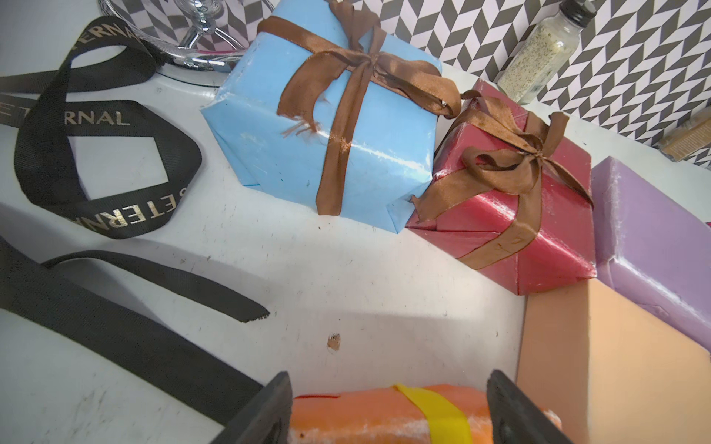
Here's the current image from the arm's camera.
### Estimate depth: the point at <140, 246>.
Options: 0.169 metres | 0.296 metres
0.169 metres

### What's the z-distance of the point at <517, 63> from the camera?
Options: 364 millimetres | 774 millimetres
364 millimetres

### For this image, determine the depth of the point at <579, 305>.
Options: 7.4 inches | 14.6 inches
7.4 inches

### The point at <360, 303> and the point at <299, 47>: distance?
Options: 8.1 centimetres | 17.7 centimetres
17.7 centimetres

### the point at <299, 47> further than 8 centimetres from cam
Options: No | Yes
Yes

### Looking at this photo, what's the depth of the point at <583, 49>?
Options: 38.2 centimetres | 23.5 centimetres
38.2 centimetres

